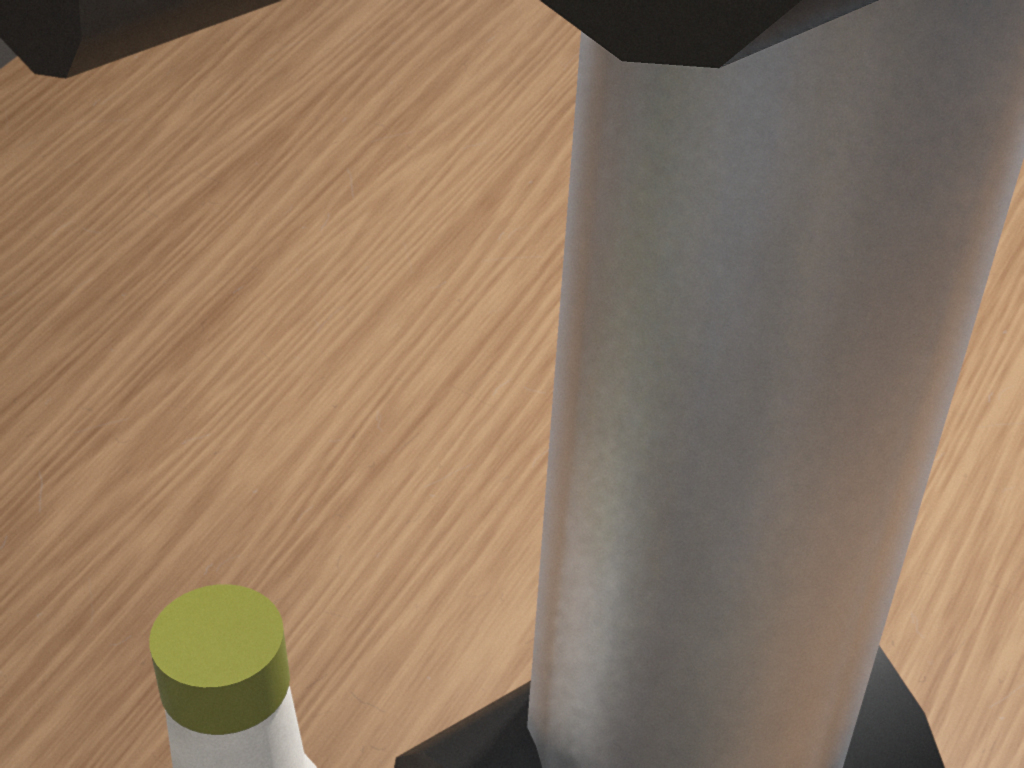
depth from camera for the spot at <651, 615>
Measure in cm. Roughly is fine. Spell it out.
forty centimetres
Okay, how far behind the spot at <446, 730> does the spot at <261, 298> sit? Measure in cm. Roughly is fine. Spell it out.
thirty-six centimetres
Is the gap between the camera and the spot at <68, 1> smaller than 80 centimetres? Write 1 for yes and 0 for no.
1
